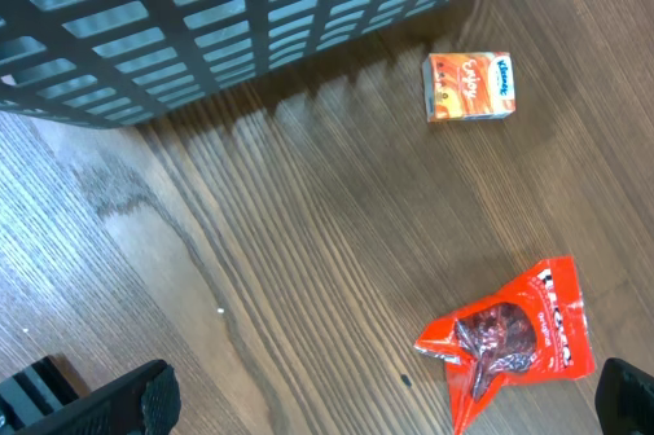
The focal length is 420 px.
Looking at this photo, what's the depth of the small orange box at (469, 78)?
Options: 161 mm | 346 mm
346 mm

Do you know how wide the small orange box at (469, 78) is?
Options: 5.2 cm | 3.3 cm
5.2 cm

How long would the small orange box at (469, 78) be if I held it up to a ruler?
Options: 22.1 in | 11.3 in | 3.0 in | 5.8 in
3.0 in

